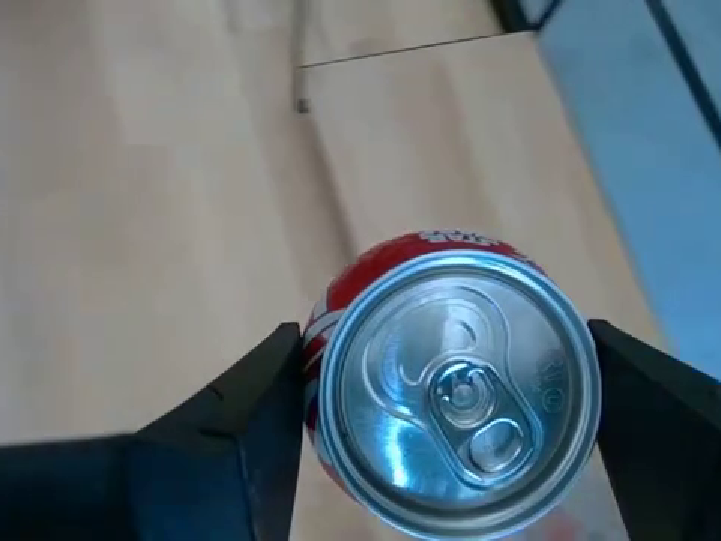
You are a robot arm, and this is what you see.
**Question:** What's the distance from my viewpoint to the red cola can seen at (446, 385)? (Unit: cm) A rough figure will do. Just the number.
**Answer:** 9

